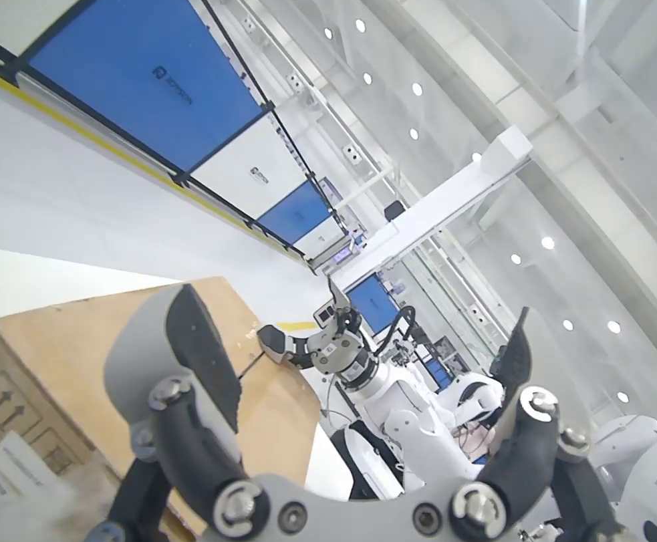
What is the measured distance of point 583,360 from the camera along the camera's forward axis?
5.69 m

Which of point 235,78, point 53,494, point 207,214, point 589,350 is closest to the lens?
point 53,494

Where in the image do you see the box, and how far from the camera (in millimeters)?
(43,355), 182 millimeters

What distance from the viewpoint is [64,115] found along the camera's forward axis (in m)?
2.19

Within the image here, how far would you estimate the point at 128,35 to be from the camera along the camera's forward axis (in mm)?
2007

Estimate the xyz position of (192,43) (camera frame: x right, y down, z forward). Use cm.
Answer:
(-90.9, -151.7, 225.0)

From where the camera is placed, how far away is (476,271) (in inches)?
265.76

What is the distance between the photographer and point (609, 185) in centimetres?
404.8

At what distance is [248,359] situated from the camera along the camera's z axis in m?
0.38

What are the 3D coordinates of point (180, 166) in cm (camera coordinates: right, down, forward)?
(-137.4, -97.0, 314.4)

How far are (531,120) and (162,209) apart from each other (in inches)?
187.98

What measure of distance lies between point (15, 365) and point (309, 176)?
4.41 metres

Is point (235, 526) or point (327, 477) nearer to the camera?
point (235, 526)

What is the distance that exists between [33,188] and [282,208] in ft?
10.76

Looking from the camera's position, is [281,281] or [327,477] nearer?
[327,477]

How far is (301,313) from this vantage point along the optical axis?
161.76 inches

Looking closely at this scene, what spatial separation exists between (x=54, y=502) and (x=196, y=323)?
172mm

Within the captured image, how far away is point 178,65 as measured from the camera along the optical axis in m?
2.33
